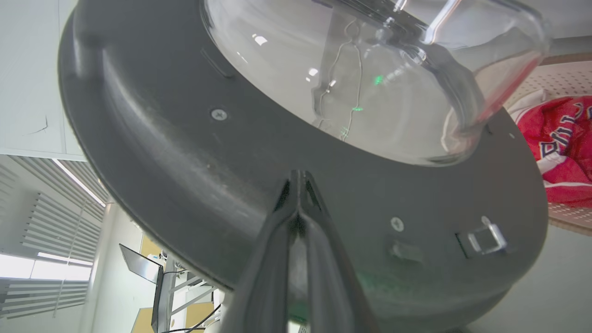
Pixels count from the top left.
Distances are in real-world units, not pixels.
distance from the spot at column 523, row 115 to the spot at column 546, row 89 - 5.7 centimetres.
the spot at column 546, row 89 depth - 39.5 centimetres.
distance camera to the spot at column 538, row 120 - 39.0 centimetres.
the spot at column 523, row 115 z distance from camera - 41.5 centimetres.
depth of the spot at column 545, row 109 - 39.0 centimetres.
